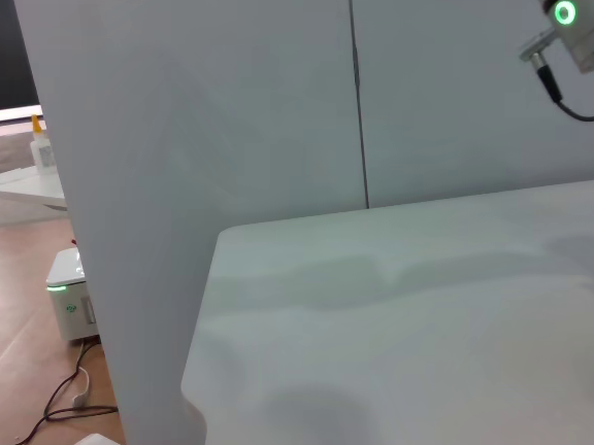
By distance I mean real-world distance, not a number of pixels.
Could you work out the distance between the spot at pixel x=21, y=320 and the spot at pixel x=15, y=321? 2.3 cm
the spot at pixel x=15, y=321 or the spot at pixel x=543, y=266 nearer to camera the spot at pixel x=543, y=266
Give me the range from the camera to the spot at pixel x=437, y=226. 75.3 cm
Range to the spot at pixel x=205, y=377? 48.0 cm
How far does the camera sit from the spot at pixel x=10, y=157? 388.9 cm
What's the spatial distance between the spot at pixel x=437, y=226 and the spot at pixel x=237, y=444? 43.1 cm
What distance separates the spot at pixel x=237, y=444 from the camera? 40.2 cm
What distance is the spot at pixel x=21, y=320 from the camera at? 251.4 cm
